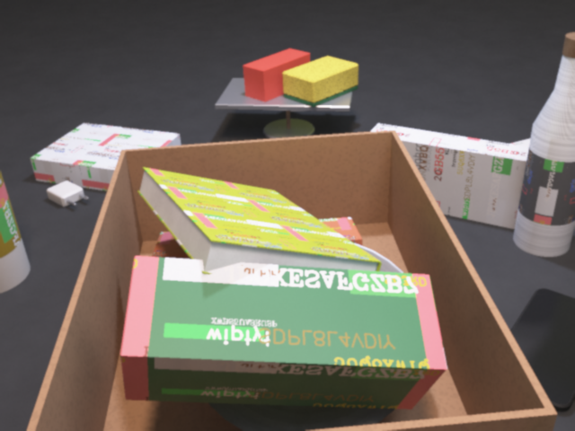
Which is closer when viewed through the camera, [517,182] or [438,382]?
[438,382]

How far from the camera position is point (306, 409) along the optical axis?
47.9 cm

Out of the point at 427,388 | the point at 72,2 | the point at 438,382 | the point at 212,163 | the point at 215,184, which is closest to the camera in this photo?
the point at 427,388

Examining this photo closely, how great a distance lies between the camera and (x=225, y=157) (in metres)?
0.689

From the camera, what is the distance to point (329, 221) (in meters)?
0.634

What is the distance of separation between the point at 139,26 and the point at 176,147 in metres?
1.038

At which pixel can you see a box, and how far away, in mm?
[279, 335], 395 mm

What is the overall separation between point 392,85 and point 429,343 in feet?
2.689

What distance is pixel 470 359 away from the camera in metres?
0.483

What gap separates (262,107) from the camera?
3.001 feet

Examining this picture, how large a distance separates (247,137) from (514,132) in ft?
1.345

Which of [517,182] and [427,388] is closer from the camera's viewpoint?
[427,388]

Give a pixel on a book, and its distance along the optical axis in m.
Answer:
(245,225), 0.468 m

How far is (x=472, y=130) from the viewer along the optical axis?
973 millimetres

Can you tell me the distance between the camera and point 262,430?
0.456 meters

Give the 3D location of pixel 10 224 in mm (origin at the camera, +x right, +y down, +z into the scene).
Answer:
(-290, 9, 657)

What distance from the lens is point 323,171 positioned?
709 millimetres

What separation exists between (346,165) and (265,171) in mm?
91

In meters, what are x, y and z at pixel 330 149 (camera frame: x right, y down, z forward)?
(0.047, -0.073, 0.695)
